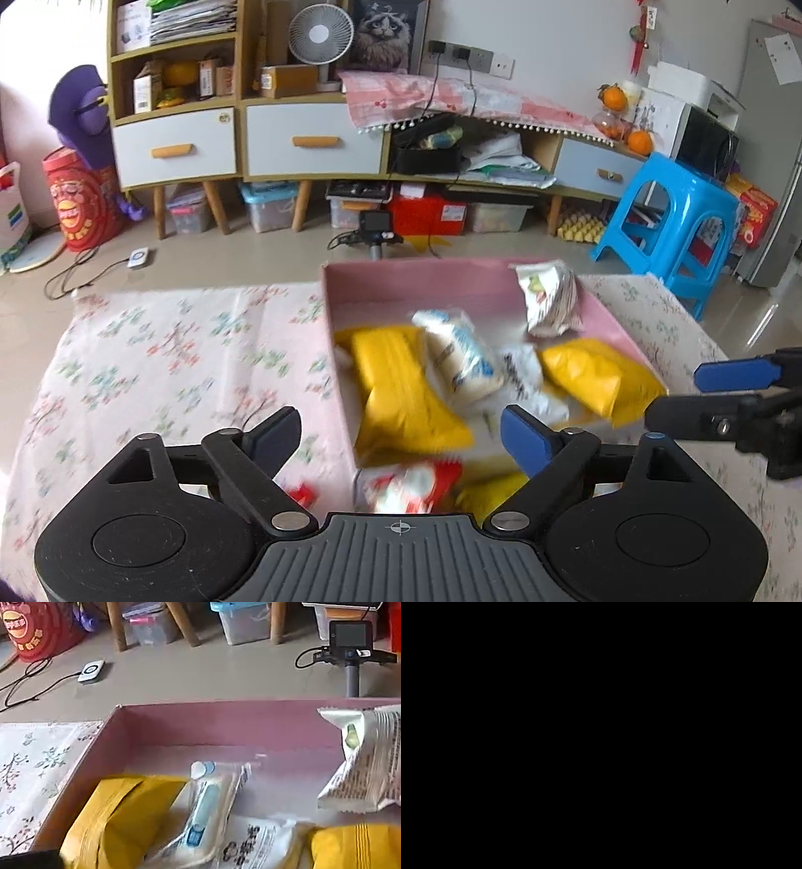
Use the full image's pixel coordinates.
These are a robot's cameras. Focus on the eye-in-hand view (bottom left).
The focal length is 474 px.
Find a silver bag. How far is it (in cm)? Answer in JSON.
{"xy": [378, 764], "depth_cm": 28.4}
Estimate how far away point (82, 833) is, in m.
0.287
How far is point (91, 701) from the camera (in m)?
1.123
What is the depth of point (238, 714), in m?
0.360
